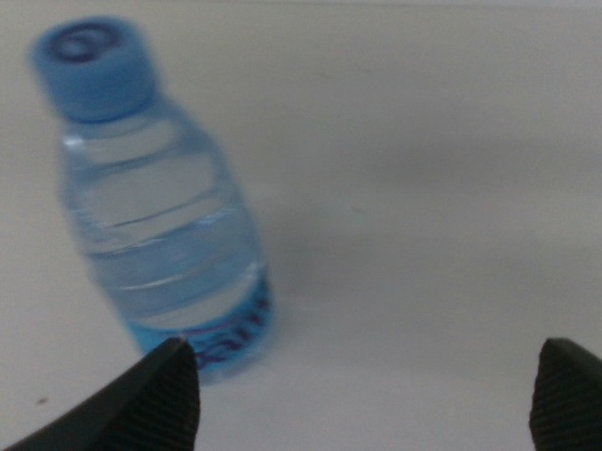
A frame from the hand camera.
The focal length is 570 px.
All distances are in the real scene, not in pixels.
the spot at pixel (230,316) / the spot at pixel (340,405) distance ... 8 centimeters
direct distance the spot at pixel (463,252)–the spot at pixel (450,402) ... 9 centimeters
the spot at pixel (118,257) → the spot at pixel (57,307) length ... 13 centimeters
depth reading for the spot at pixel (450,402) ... 26 centimeters
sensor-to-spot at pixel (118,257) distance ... 19 centimeters
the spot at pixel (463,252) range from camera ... 31 centimeters
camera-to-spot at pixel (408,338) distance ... 28 centimeters
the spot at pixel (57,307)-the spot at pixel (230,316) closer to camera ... the spot at pixel (230,316)
